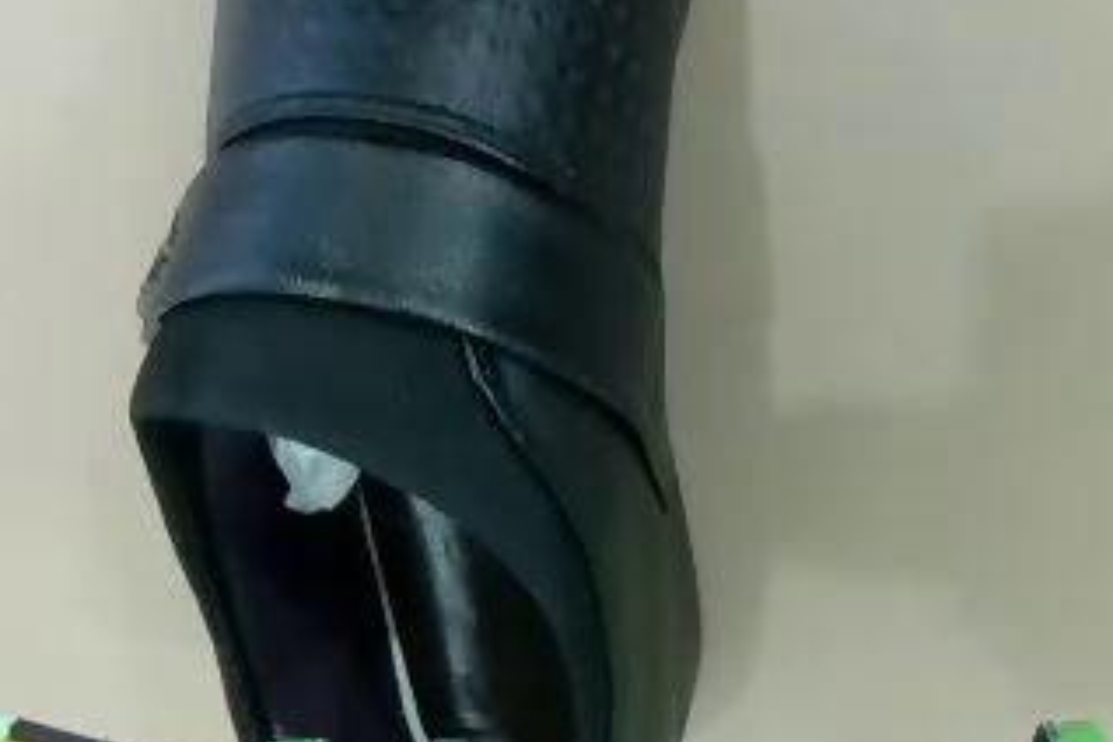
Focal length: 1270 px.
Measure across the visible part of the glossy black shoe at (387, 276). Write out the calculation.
Real size ≈ 7.5 cm
Endpoints: (149, 274), (660, 279)
Apparent size = sqrt((660 - 149)^2 + (279 - 274)^2) = 511 px
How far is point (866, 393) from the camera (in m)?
0.238
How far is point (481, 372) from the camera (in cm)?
15.9
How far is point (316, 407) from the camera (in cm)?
15.5
